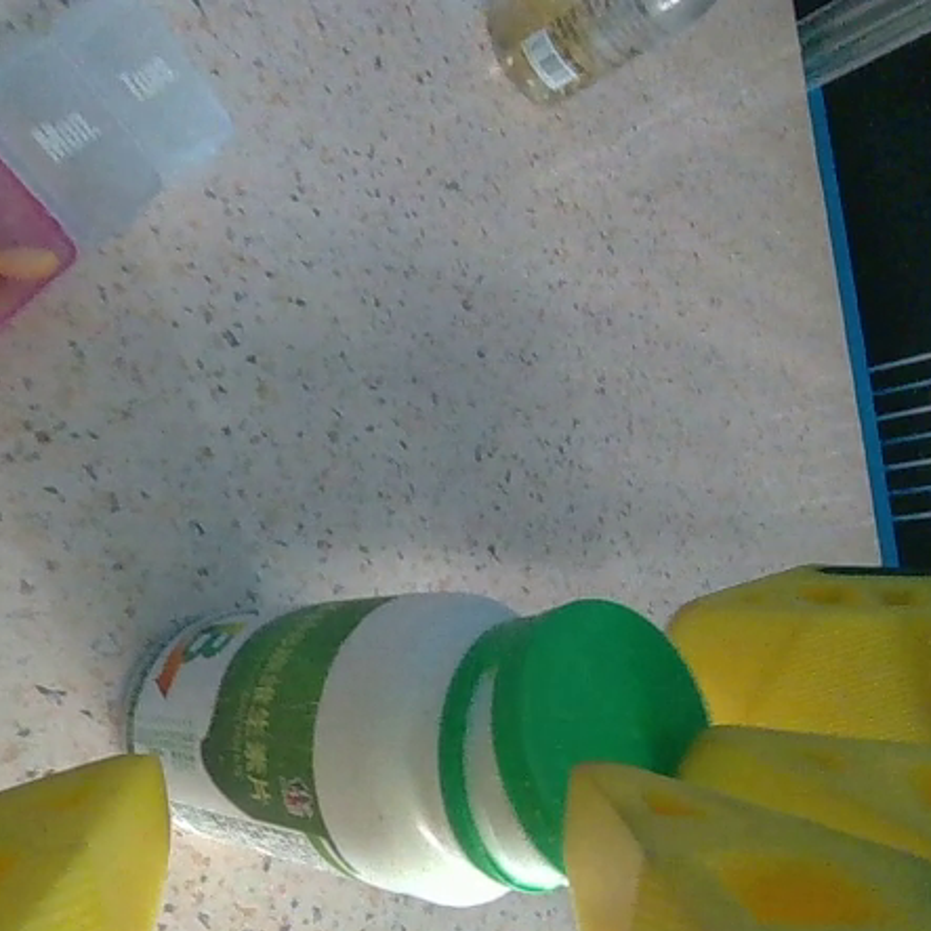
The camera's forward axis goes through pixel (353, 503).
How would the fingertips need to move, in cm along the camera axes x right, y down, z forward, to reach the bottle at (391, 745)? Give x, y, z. (0.4, 0.0, 2.4)
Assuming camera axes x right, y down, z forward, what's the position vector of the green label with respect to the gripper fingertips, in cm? (-1.8, 0.7, 4.6)
